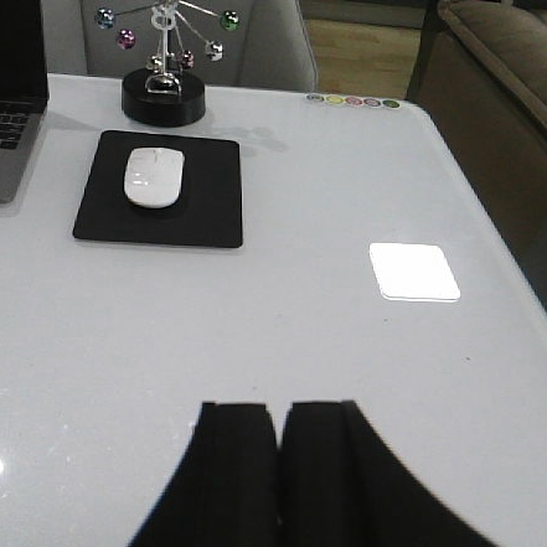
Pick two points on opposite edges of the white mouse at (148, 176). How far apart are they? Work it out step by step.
Actual size ~ 5.6 cm
Edge pixels: (126, 174), (180, 180)
Size in pixels = sqrt((180 - 126)**2 + (180 - 174)**2) = 54 px
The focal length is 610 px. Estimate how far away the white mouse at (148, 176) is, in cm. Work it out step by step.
Depth = focal length * actual size / size in pixels = 610 * 5.6 / 54 = 63.3 cm
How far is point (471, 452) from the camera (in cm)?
46.1
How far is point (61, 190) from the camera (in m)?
0.64
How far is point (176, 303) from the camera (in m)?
0.54
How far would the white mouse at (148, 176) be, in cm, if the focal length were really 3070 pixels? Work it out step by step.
Depth = focal length * actual size / size in pixels = 3070 * 5.6 / 54 = 318.4 cm
